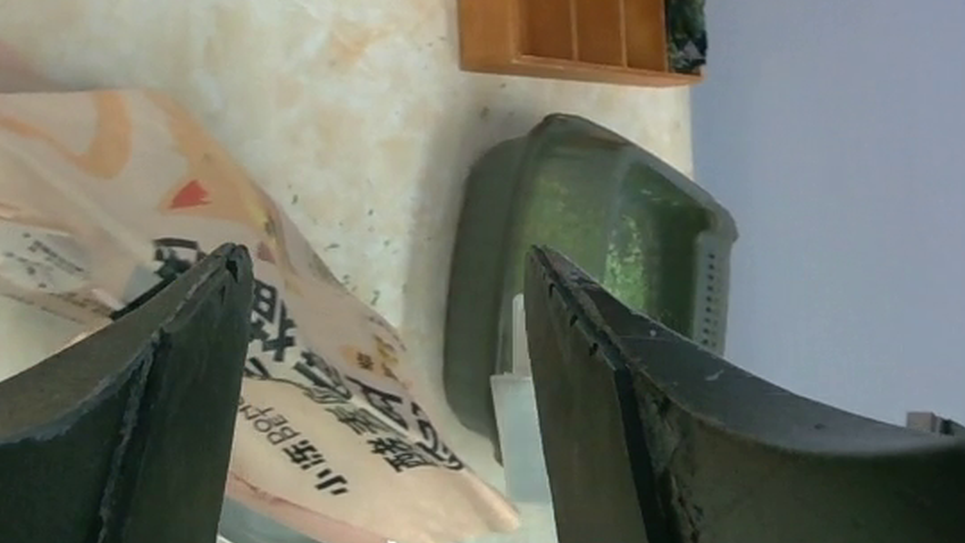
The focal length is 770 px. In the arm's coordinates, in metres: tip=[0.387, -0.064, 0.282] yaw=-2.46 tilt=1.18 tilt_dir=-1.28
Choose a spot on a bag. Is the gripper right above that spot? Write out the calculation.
Bag: pixel (93, 192)
Where the gripper would land: (110, 272)
Error right in the image ≈ -0.010 m
Error up in the image ≈ 0.024 m
Image right, in the arm's axes = (cos(yaw), sin(yaw)) = (cos(-2.46), sin(-2.46)) = (-0.777, -0.630)
Image up, in the arm's axes = (-sin(yaw), cos(yaw)) = (0.630, -0.777)
Move = error right × image right + error up × image up = -0.010 × (-0.777, -0.630) + 0.024 × (0.630, -0.777) = (0.023, -0.012) m
Goal = tip + move = (0.387, -0.064) + (0.023, -0.012) = (0.410, -0.076) m
Length of the move = √(0.023² + (-0.012)²) = 0.026 m
Lined up (within 0.02 m)? 0.026 ≥ 0.02, so no
